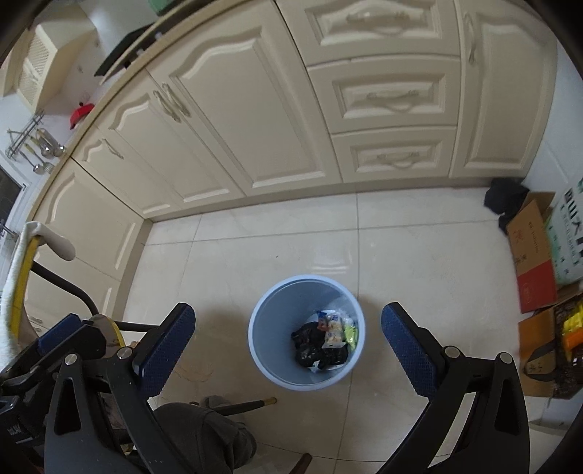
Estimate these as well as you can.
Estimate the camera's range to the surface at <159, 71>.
43 cm

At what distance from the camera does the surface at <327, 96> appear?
50 cm

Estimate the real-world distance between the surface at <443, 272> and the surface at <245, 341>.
72 cm

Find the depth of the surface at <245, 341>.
73 cm

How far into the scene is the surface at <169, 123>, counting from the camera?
61 cm

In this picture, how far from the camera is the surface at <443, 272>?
60 cm

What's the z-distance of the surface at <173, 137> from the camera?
67 cm

